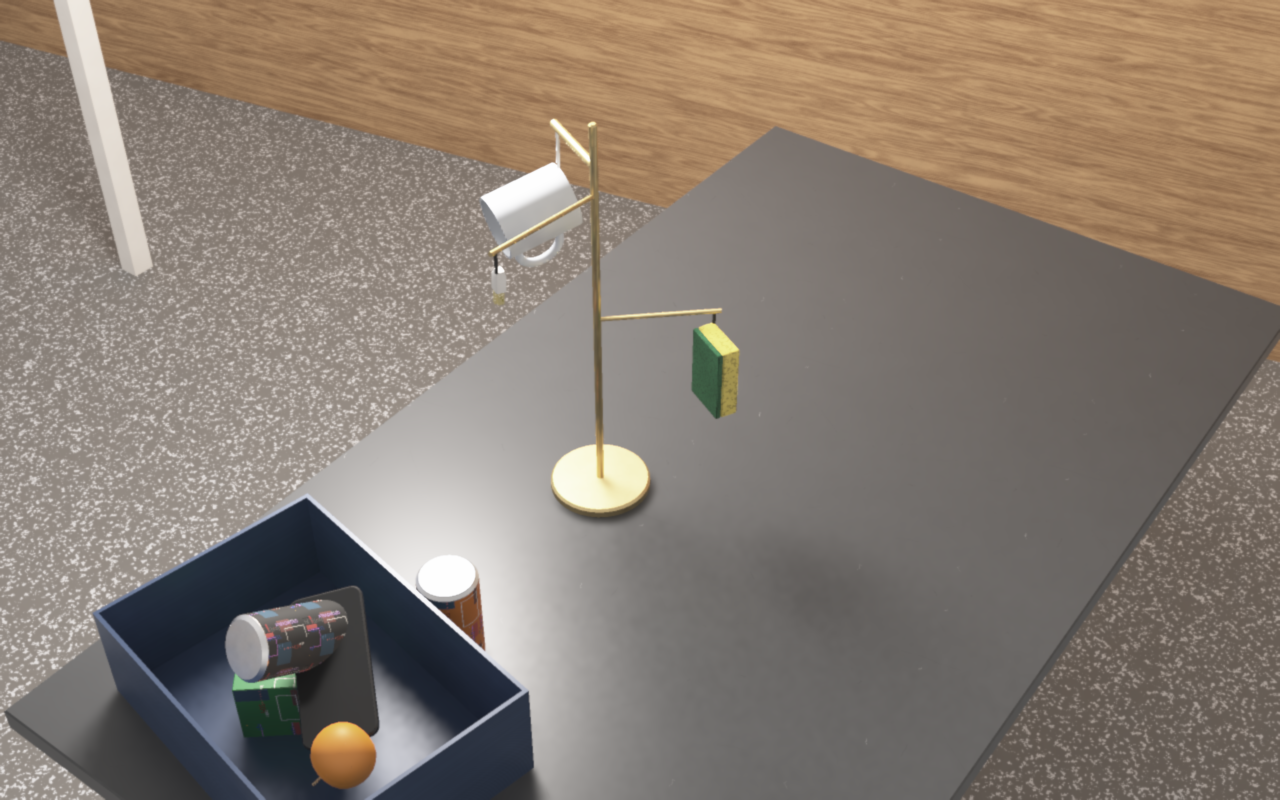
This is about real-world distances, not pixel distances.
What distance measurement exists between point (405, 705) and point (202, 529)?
154.9cm

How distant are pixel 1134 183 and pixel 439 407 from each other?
194.0 cm

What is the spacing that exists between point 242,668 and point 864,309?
104.9 centimetres

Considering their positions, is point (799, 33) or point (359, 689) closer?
point (359, 689)

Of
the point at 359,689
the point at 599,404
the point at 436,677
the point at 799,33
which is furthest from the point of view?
the point at 799,33

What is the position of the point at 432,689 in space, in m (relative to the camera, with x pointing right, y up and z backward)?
(-0.221, -0.308, -1.683)

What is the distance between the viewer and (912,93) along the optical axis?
348.7 cm

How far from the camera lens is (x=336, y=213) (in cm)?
395.0

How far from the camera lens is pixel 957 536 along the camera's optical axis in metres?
1.86

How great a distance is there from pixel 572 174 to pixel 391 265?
0.56 m

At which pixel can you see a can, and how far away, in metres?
(284, 639), 1.516 metres

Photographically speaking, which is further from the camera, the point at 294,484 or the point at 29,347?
the point at 29,347

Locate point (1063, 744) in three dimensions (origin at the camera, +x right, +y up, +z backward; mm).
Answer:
(720, -586, -2691)

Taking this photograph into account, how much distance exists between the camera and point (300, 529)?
5.769 feet

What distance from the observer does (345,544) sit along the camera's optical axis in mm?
1715

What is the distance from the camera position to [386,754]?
1.62 metres

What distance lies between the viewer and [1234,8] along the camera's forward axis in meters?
3.08

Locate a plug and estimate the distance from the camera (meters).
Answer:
[499,286], 1.557 meters

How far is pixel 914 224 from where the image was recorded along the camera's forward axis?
7.778ft
